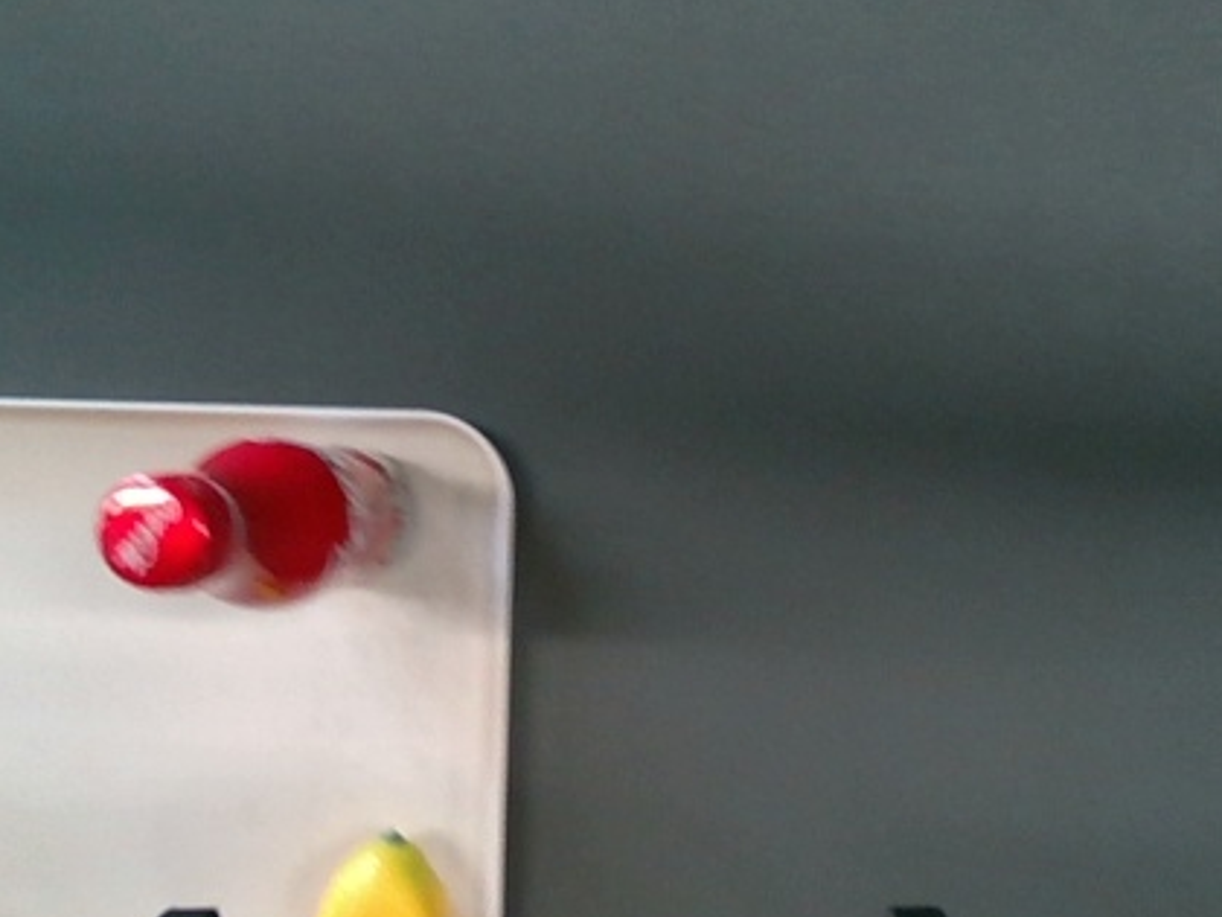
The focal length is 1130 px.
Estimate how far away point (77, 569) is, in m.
0.446
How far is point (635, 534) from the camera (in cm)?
44.2
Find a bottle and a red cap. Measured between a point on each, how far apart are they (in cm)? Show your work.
Bottle: pixel (272, 519), depth ≈ 30.2 cm
Red cap: pixel (170, 525), depth ≈ 26.2 cm
Gap across the image ≈ 1.2 cm
Depth gap = 30.2 - 26.2 = 4.0 cm
Straight-line distance = sqrt(gap across the image^2 + depth gap^2) = sqrt(1.2^2 + 4.0^2) = 4.2 cm
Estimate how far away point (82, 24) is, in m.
0.438
